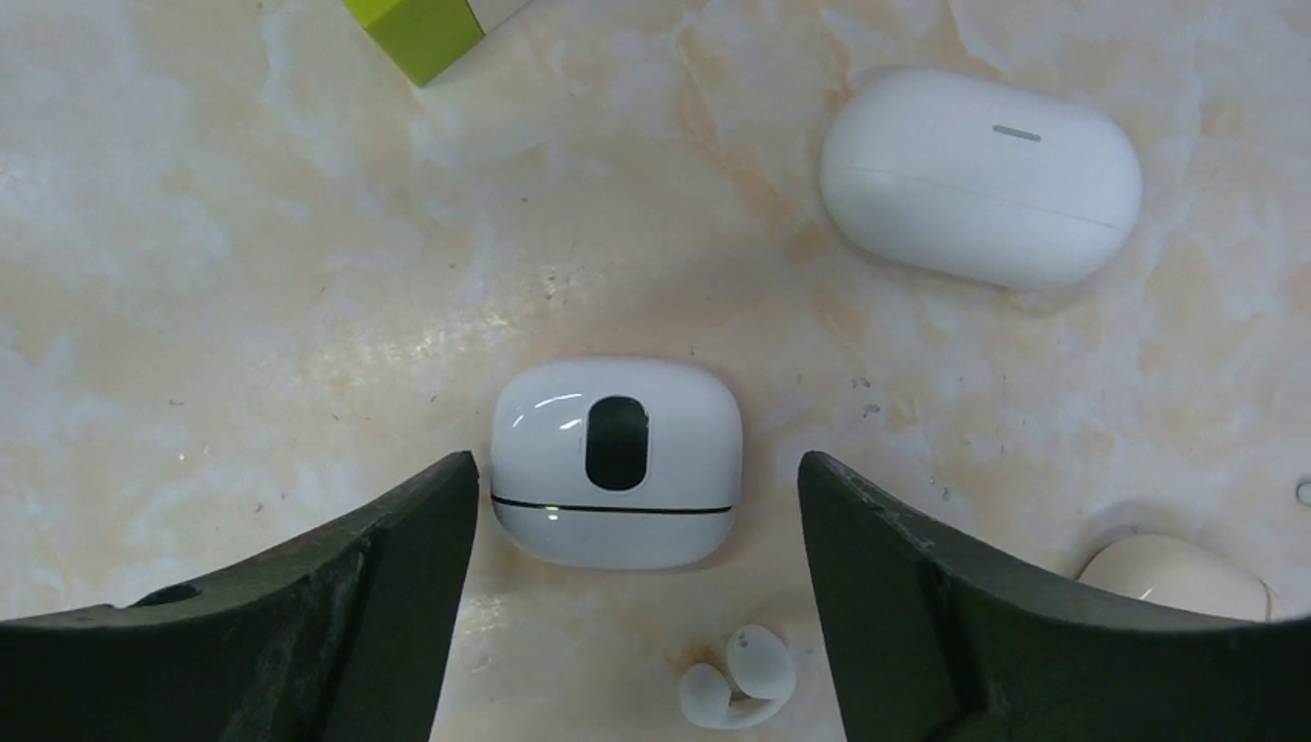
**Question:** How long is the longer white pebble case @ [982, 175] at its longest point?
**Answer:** 6.6 cm end to end.

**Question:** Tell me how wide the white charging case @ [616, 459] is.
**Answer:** Maybe 5.1 cm.

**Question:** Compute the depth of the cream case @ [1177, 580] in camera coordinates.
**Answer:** Somewhere near 14.5 cm.

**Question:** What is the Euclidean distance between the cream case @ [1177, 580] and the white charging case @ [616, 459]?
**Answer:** ~12.6 cm

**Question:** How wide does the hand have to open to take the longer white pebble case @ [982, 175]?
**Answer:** About 3.9 cm across.

